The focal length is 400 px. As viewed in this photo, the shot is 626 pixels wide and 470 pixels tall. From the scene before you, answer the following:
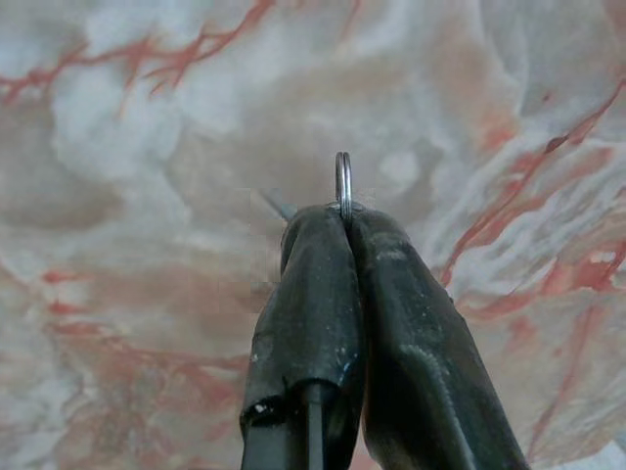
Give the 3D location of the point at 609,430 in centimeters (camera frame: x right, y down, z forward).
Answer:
(42.7, 29.2, 56.4)

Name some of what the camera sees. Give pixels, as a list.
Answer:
- key ring [341, 187]

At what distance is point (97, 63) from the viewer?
0.170 m

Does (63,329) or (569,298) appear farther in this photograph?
(569,298)

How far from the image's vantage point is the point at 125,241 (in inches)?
8.63

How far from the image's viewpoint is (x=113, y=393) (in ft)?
0.930

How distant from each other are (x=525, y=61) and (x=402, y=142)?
0.078 meters

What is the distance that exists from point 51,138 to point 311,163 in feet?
0.410

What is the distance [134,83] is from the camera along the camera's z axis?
178mm

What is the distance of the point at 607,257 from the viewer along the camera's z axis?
0.334 metres

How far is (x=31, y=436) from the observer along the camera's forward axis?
289 millimetres

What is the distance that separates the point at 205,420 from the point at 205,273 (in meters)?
0.157

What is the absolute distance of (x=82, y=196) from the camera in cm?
20.0

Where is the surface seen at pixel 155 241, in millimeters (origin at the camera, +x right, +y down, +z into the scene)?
(-88, 9, 223)

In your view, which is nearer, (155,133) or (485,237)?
(155,133)

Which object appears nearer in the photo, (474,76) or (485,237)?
(474,76)

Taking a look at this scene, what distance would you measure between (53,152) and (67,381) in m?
0.167

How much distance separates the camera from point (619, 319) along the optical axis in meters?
0.398
